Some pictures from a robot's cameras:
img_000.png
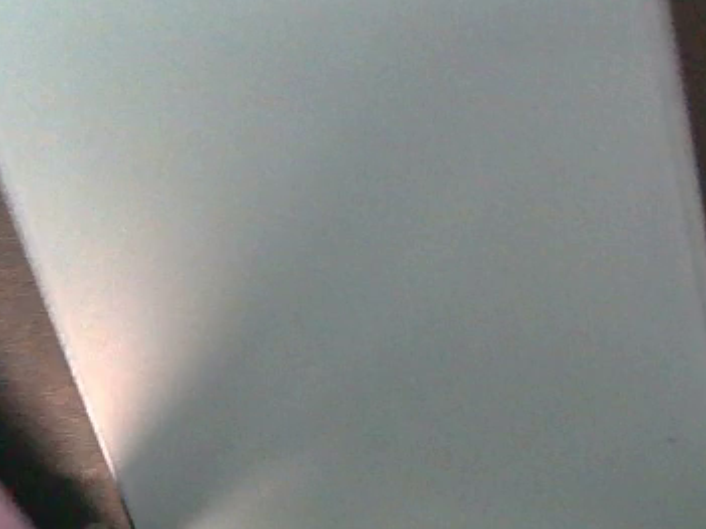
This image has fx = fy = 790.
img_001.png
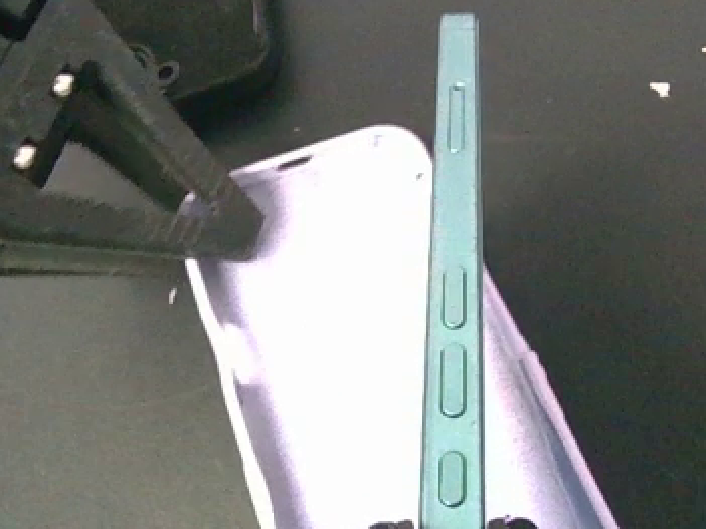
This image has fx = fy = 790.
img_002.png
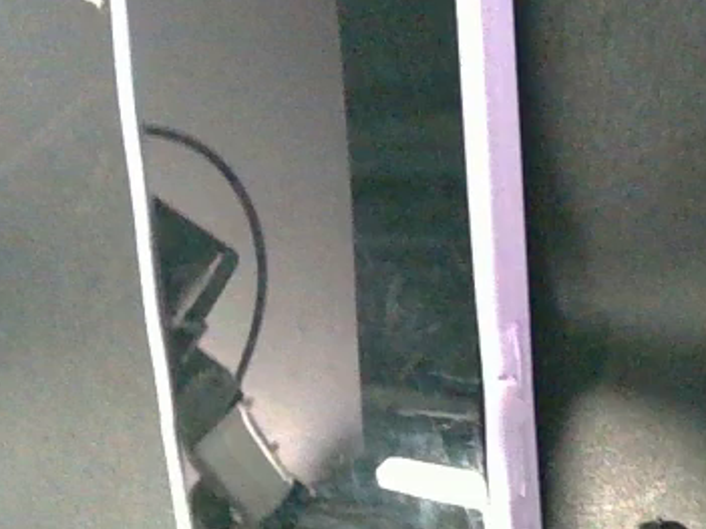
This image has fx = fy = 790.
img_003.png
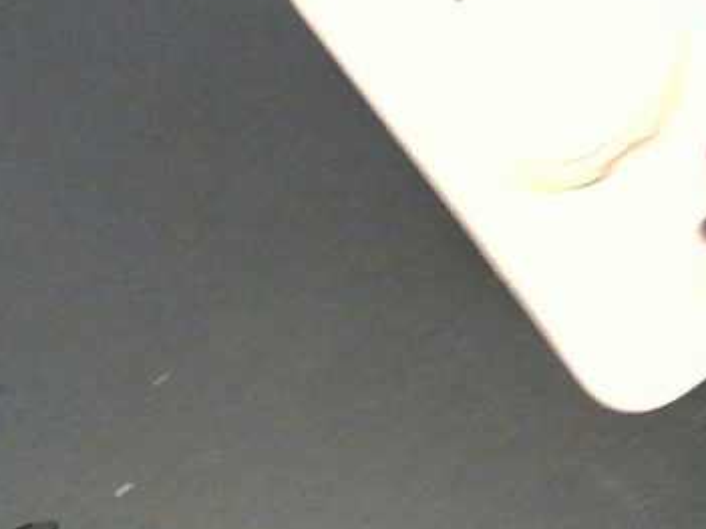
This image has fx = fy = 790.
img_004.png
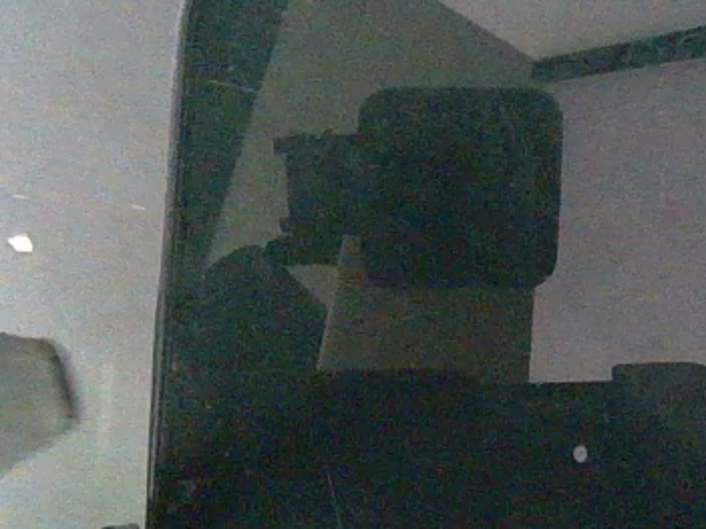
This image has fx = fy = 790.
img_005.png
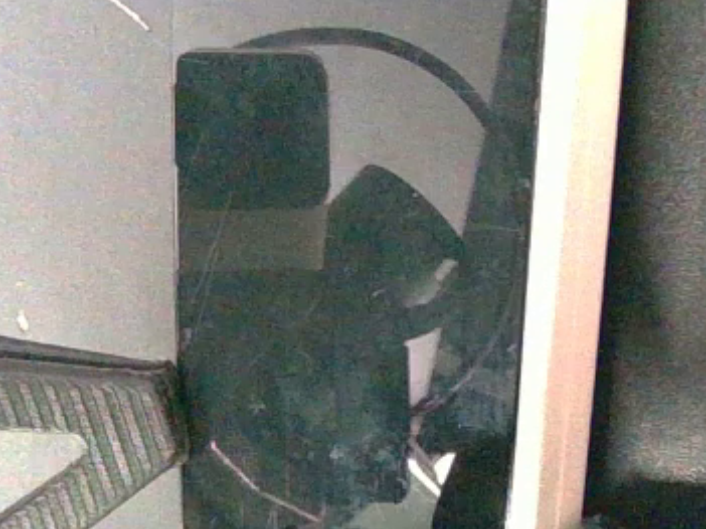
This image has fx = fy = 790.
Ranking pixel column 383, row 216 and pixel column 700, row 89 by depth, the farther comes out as pixel column 383, row 216.
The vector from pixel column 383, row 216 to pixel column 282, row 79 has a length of 2.8 centimeters.
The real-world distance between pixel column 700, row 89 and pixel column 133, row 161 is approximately 14.5 centimeters.
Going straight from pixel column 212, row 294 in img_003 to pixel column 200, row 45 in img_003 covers 7.6 centimeters.
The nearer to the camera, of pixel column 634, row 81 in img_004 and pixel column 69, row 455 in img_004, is pixel column 634, row 81 in img_004.
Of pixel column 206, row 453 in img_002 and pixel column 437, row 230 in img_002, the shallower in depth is pixel column 437, row 230 in img_002.
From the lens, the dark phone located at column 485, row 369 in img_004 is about 8.7 centimeters away.
